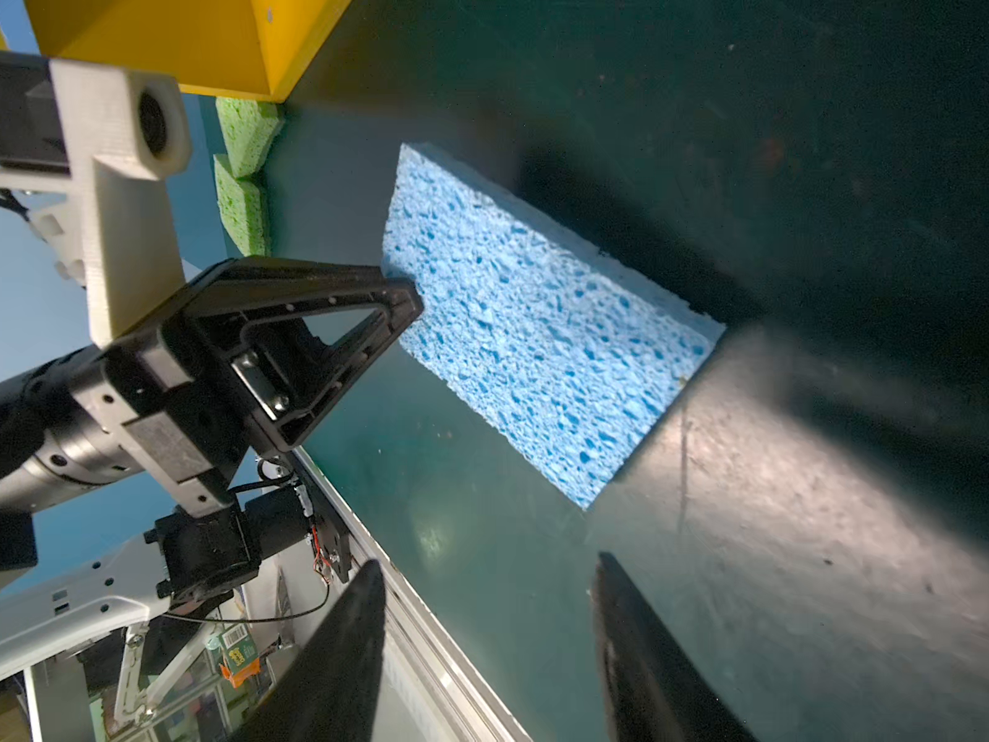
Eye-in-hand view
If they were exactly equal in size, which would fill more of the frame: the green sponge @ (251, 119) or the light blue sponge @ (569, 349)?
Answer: The light blue sponge.
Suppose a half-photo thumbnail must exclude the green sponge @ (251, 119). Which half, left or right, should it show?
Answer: Right.
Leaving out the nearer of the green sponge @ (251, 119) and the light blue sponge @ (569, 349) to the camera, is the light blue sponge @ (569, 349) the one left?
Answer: No.
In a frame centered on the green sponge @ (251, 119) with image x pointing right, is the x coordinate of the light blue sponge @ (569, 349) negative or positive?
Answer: Positive.
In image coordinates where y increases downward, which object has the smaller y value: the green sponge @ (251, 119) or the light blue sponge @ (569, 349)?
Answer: The green sponge.
